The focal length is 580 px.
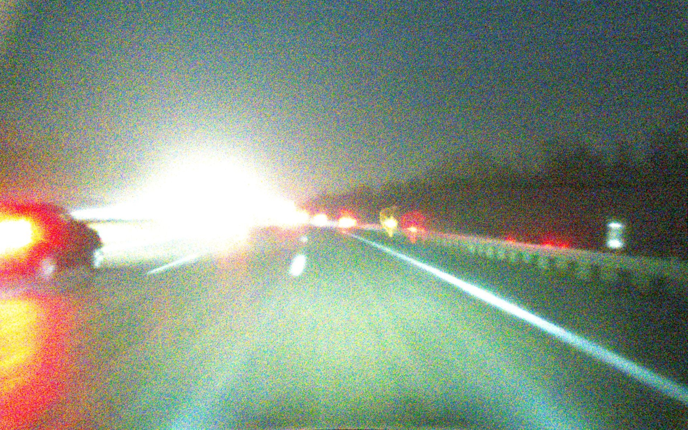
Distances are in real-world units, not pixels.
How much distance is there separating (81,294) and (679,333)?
1015 cm

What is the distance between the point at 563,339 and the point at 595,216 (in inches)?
1929

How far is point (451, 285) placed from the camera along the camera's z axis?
12.7 m

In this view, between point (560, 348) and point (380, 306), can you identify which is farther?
point (380, 306)

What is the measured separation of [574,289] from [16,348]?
1019cm

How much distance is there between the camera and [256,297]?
10762 mm

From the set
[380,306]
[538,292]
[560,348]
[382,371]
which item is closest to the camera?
[382,371]

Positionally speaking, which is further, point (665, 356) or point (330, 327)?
point (330, 327)

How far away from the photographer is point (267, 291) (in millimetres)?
11537

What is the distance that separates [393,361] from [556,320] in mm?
3299

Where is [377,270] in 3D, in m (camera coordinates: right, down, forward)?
(0.78, 1.56, 16.14)

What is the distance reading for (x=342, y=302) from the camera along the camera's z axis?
10.2 metres

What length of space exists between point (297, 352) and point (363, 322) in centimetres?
197

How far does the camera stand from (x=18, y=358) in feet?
19.9

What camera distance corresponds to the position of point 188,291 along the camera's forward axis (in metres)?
11.4

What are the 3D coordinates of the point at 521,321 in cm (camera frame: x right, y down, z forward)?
(253, 154, 852)

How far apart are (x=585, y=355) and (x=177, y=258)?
578 inches

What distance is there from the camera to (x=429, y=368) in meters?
5.87

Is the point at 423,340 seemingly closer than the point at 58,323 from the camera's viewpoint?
Yes

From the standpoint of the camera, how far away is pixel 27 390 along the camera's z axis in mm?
5054

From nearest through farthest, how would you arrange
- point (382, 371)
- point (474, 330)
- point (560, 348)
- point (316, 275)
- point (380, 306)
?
1. point (382, 371)
2. point (560, 348)
3. point (474, 330)
4. point (380, 306)
5. point (316, 275)

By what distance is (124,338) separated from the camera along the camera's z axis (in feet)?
23.4

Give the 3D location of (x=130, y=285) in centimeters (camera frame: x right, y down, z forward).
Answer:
(-457, 147, 1204)
